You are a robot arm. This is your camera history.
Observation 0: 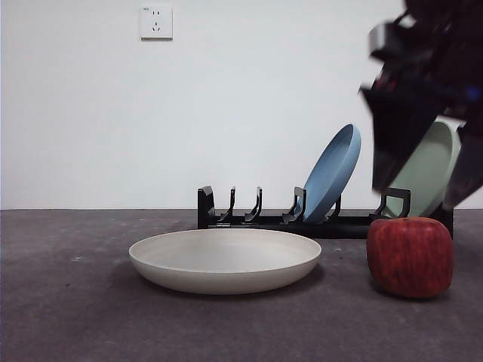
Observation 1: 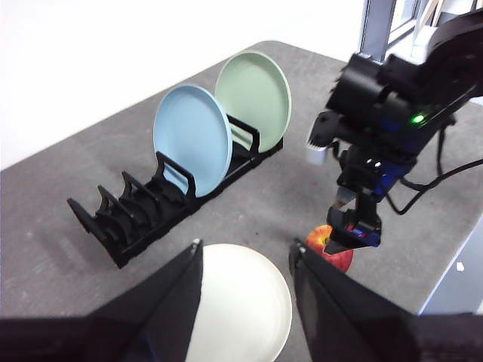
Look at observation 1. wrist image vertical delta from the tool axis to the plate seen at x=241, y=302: Down: 26.4 cm
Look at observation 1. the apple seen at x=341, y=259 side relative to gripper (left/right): Right
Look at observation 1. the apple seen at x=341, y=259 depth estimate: 47.4 cm
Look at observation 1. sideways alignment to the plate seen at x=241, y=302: Left: 0.7 cm
